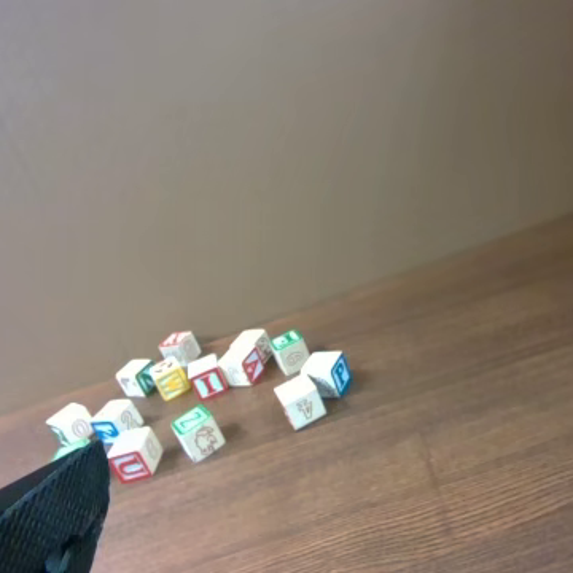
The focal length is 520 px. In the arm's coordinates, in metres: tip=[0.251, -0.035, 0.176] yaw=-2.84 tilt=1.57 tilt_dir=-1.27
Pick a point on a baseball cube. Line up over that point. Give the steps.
Baseball cube: pixel (194, 427)
Spot straight below the gripper: below the picture
Offset right in the picture: about -0.192 m
Offset up in the picture: about 0.268 m
Picture right, in the arm's axes = (cos(yaw), sin(yaw)) = (cos(-2.84), sin(-2.84)) = (-0.955, -0.297)
Picture up, in the arm's axes = (-sin(yaw), cos(yaw)) = (0.297, -0.955)
Move = offset right * picture right + offset up * picture up = -0.192 * (-0.955, -0.297) + 0.268 * (0.297, -0.955) = (0.263, -0.199) m
New position = tip + move = (0.251, -0.035) + (0.263, -0.199) = (0.514, -0.234) m
Length of the move = sqrt(0.263^2 + (-0.199)^2) = 0.330 m
Lined up before the move (within 0.02 m)? 0.330 >= 0.02, so no
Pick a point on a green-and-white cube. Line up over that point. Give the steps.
Green-and-white cube: pixel (287, 344)
Spot straight below the gripper: below the picture
Offset right in the picture: about -0.122 m
Offset up in the picture: about 0.363 m
Picture right, in the arm's axes = (cos(yaw), sin(yaw)) = (cos(-2.84), sin(-2.84)) = (-0.955, -0.297)
Picture up, in the arm's axes = (-sin(yaw), cos(yaw)) = (0.297, -0.955)
Move = offset right * picture right + offset up * picture up = -0.122 * (-0.955, -0.297) + 0.363 * (0.297, -0.955) = (0.224, -0.310) m
New position = tip + move = (0.251, -0.035) + (0.224, -0.310) = (0.475, -0.345) m
Length of the move = sqrt(0.224^2 + (-0.310)^2) = 0.382 m
Lined up before the move (within 0.02 m)? 0.382 >= 0.02, so no
